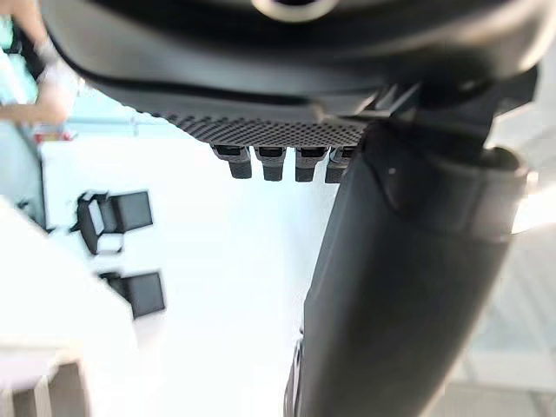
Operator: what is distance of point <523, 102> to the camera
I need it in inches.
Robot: 1.8 inches.
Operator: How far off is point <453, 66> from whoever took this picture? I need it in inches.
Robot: 1.6 inches.
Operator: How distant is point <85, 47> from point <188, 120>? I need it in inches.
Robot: 1.0 inches.
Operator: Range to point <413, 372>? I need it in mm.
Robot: 52 millimeters.
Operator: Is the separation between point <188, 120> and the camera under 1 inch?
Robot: No.
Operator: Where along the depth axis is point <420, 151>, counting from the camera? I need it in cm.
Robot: 4.1 centimeters.
